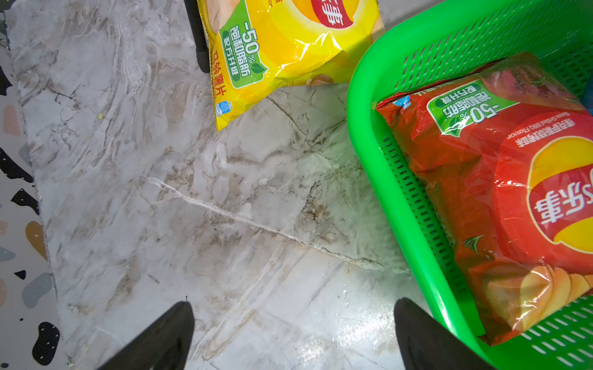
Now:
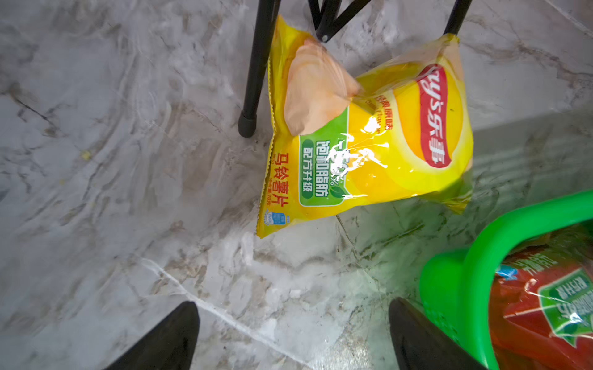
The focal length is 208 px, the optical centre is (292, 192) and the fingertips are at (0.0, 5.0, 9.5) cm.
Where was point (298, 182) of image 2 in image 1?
[227, 69]
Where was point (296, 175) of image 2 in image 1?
[225, 64]
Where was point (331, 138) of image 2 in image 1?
[239, 23]
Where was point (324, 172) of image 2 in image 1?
[242, 54]
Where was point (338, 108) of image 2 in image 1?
out of view
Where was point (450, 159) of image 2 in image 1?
[351, 21]
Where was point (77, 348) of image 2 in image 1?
[117, 244]
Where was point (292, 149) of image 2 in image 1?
[217, 45]
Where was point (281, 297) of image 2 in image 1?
[252, 186]
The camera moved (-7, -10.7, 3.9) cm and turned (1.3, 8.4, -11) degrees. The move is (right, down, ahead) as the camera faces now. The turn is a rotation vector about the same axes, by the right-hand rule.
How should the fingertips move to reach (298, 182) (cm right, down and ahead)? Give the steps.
In image 1: (227, 69)
Lens distortion: small
With the camera's turn undone = (227, 69) rotated by (-1.3, -8.4, 11) degrees = (219, 56)
Parallax in y = 56 - 182 = -126 px
Pixels from centre = 56 - 192 = -136 px
Depth = (focal length * move down - pixels from centre * move ahead) / parallax = (208 * (-10.7) - (-136) * 3.9) / (-126) = (-2225.6 - (-530.4)) / (-126) = -1695.2 / (-126) = 13.5 cm
Right of the camera = (x - centre x) * depth / focal length = (298 - 292) * 13.5 / 208 = 0.4 cm
Down from the camera = (y - centre y) * depth / focal length = (182 - 192) * 13.5 / 208 = -0.6 cm
Offset = (right, down, depth) - fingertips = (0.4, -0.6, 13.5) - (0.0, 5.0, 9.5) = (0.4, -5.6, 4.0) cm
Between the fingers? no
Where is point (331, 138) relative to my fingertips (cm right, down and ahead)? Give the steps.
In image 1: (239, 23)
Lens distortion: small
With the camera's turn undone = (239, 23) rotated by (-1.3, -8.4, 11) degrees = (241, 15)
Parallax in y = 15 - 138 = -123 px
Pixels from centre = 15 - 192 = -177 px
Depth = (focal length * move down - pixels from centre * move ahead) / parallax = (208 * (-10.7) - (-177) * 3.9) / (-123) = (-2225.6 - (-690.3)) / (-123) = -1535.3 / (-123) = 12.5 cm
Right of the camera ~ 2.3 cm
Down from the camera ~ -3.0 cm
Offset = (right, down, depth) - fingertips = (2.3, -3.0, 12.5) - (0.0, 5.0, 9.5) = (2.3, -8.0, 3.0) cm
Between the fingers? no
